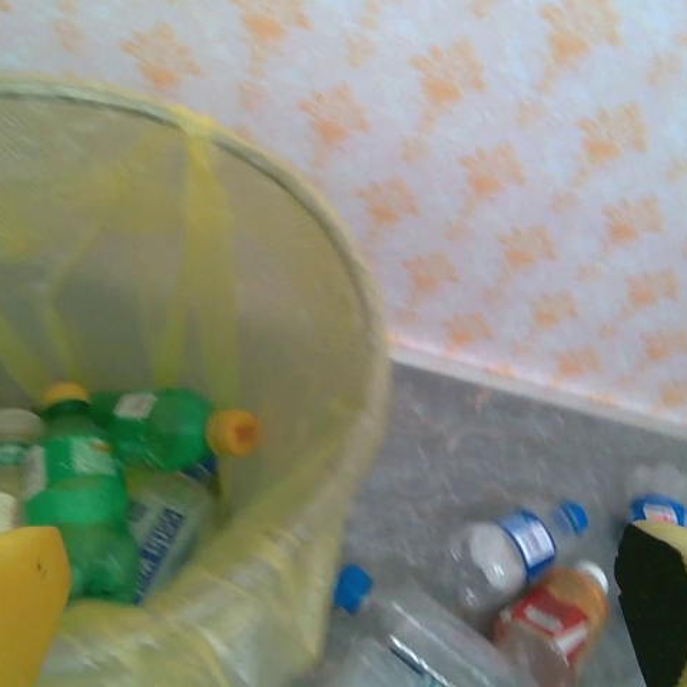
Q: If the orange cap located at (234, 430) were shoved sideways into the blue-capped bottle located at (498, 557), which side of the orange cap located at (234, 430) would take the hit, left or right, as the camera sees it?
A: Right
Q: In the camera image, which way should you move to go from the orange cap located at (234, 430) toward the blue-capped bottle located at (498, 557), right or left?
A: Right
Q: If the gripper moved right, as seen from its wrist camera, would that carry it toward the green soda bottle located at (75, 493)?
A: No
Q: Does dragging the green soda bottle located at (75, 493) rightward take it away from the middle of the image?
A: No
